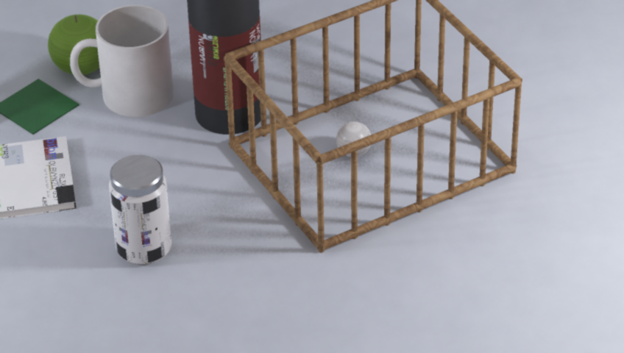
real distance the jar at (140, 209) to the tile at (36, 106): 1.1 ft
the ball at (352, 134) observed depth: 8.1 ft
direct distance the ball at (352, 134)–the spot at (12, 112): 1.5 ft
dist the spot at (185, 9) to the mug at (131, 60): 0.8 ft
